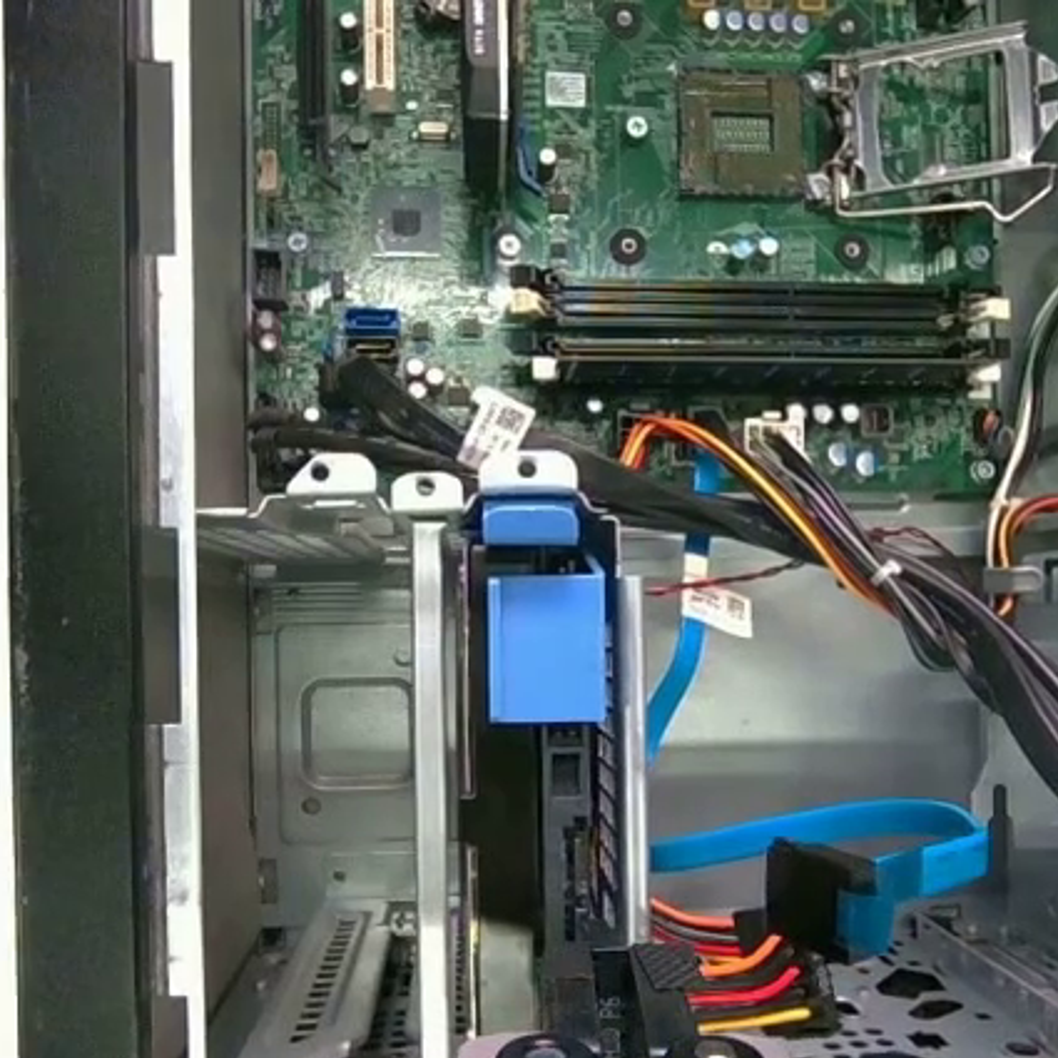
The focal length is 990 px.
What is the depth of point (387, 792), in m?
0.326
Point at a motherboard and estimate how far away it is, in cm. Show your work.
Pixel: (568, 205)
Edge pixels: (250, 247), (994, 247)
Span in pixels = 994 - 250 = 744 px
Physical span: about 24.5 cm
Distance = focal length * physical span / span in pixels = 990 * 24.5 / 744 = 32.6 cm
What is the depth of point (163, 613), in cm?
16.0
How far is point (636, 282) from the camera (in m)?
0.316
